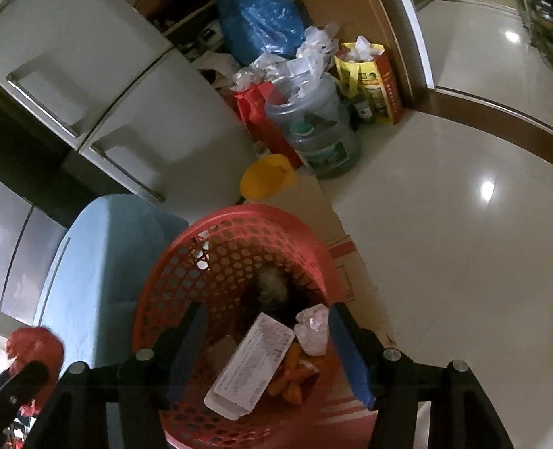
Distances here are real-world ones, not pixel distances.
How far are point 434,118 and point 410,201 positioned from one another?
457 mm

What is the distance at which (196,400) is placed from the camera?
21.1 centimetres

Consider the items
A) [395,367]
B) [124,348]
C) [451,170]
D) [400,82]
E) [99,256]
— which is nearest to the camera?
[395,367]

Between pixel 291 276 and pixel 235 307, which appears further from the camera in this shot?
pixel 235 307

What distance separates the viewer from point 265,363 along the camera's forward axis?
0.225m

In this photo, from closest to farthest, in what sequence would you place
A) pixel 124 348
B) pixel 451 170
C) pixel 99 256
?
pixel 124 348
pixel 99 256
pixel 451 170

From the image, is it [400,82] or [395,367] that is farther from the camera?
[400,82]

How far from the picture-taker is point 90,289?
0.248 meters

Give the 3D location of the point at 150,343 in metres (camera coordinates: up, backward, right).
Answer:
(-0.135, -0.234, -0.144)

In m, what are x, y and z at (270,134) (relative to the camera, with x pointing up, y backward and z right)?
(0.361, -0.950, -0.022)

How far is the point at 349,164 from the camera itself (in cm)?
89.4

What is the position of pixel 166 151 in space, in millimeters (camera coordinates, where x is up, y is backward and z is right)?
(274, -820, -398)

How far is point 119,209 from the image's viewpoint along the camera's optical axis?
35.2 cm

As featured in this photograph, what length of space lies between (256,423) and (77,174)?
1.507 meters

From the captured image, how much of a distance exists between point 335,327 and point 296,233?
0.344ft

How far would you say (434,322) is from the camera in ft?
1.685

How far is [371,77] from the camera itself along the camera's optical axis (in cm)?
74.9

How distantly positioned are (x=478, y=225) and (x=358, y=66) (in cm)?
66.3

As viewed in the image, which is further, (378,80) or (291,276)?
(378,80)

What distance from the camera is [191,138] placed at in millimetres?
861

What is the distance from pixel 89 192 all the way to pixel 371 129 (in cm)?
151.7

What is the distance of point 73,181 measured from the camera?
41.47 inches

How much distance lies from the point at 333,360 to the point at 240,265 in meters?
0.188
